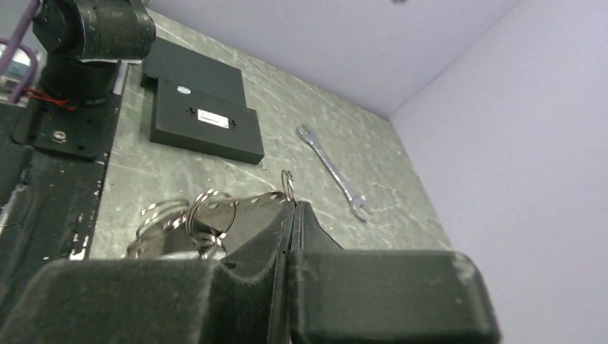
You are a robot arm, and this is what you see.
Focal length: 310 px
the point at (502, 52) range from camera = 743 mm
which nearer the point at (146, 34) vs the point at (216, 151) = the point at (146, 34)
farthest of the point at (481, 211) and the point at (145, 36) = the point at (481, 211)
